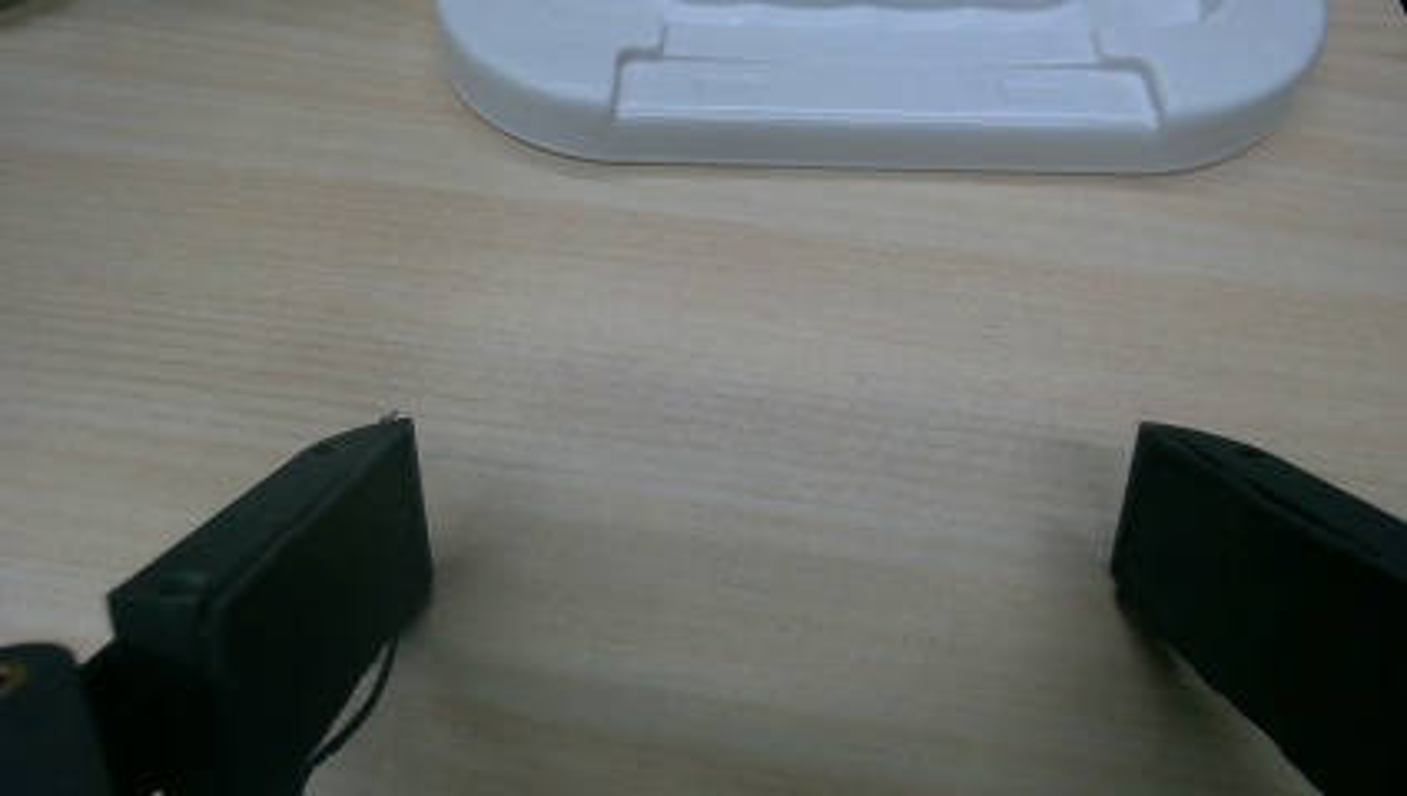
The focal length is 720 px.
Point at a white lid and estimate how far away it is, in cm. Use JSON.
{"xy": [881, 84], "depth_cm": 12.7}
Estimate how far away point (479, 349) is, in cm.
11.4
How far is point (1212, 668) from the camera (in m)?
0.07
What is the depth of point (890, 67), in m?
0.13
